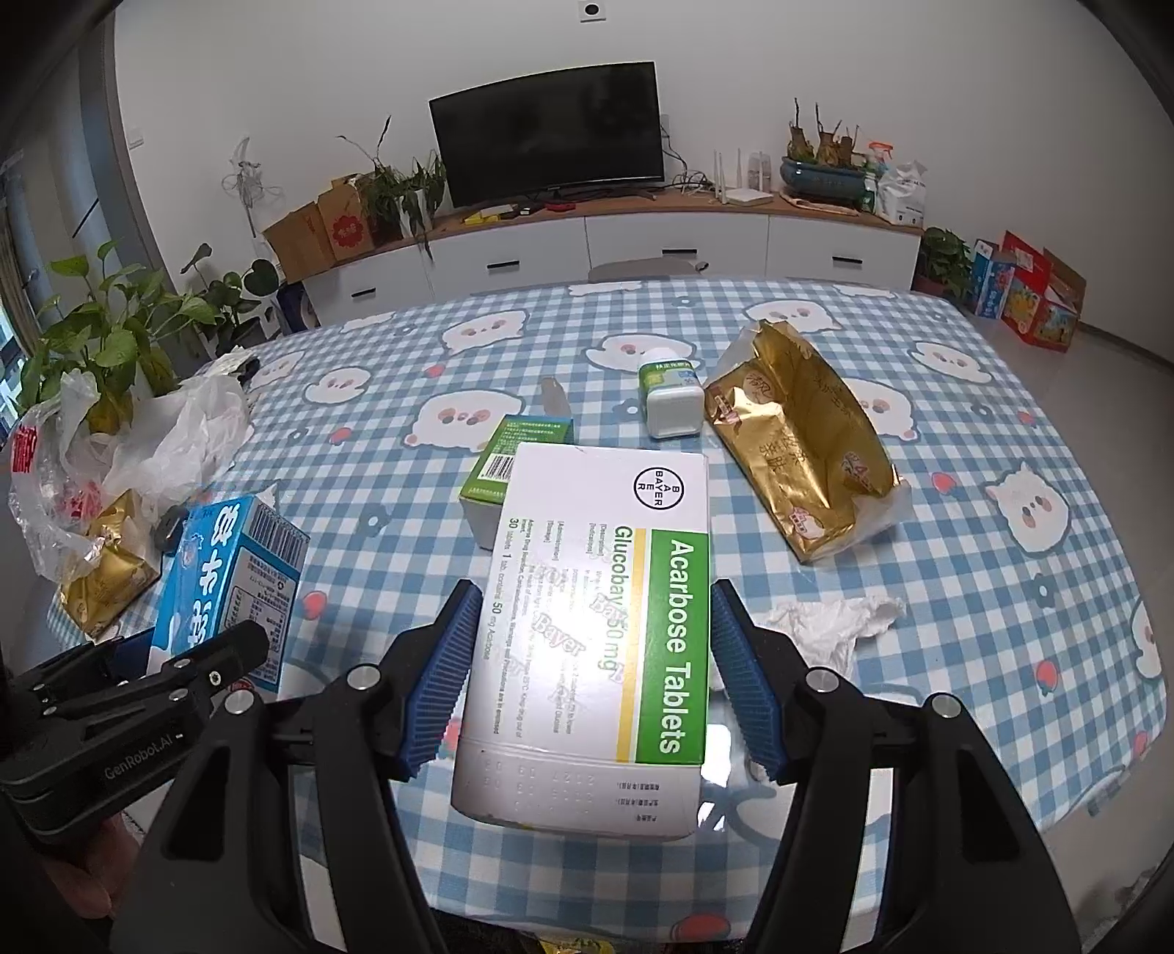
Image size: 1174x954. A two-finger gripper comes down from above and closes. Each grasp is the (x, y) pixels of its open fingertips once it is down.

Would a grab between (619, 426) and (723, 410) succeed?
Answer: Yes

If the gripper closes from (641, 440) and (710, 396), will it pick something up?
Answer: No

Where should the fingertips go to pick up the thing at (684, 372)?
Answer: [[628, 413], [710, 405]]

